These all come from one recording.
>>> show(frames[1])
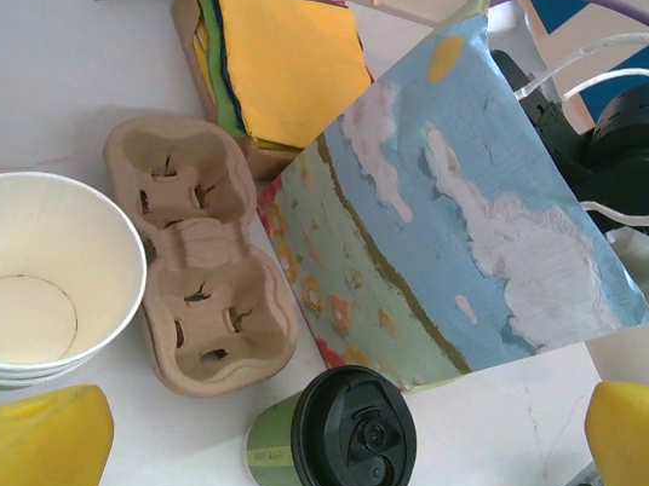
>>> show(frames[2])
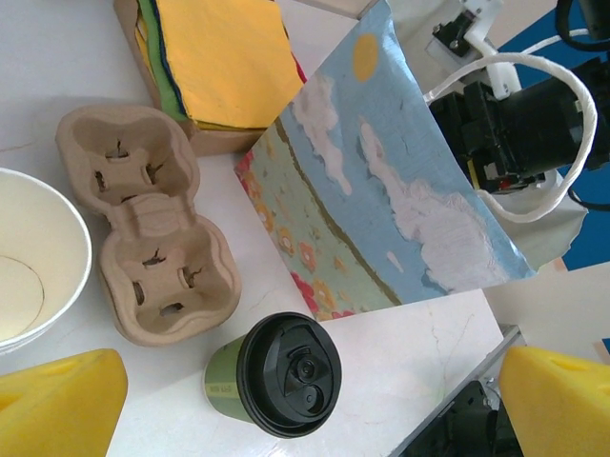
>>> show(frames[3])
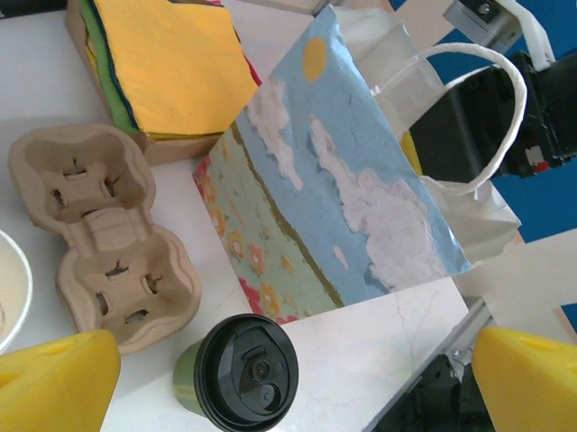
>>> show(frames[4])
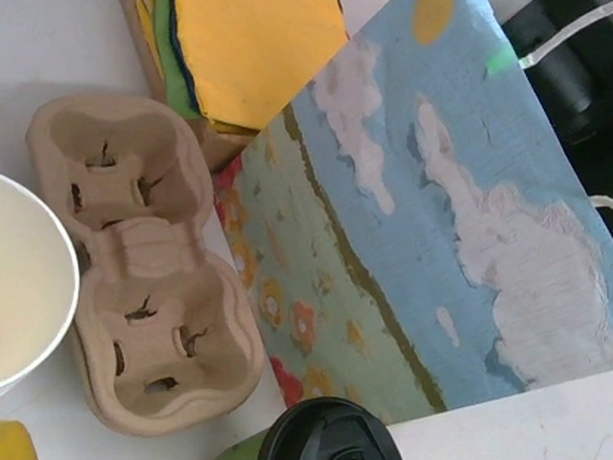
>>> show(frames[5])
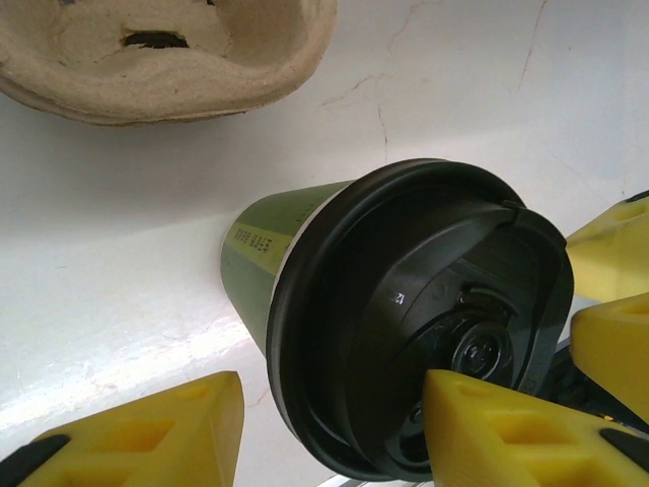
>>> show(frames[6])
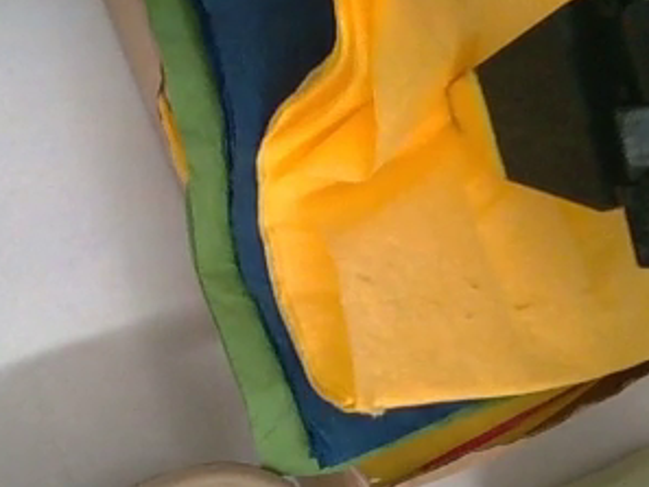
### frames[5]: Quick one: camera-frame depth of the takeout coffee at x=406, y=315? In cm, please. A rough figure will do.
About 9 cm.

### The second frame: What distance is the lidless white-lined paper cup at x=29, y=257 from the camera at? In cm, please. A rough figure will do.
About 25 cm.

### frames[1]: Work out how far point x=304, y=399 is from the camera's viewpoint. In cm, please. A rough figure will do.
About 29 cm.

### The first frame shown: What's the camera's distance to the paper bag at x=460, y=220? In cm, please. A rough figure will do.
About 28 cm.

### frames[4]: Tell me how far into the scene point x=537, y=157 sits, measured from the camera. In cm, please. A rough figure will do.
About 23 cm.

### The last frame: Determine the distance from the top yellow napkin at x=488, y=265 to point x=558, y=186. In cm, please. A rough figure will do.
About 3 cm.

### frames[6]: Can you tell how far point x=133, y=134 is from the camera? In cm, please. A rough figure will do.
About 31 cm.

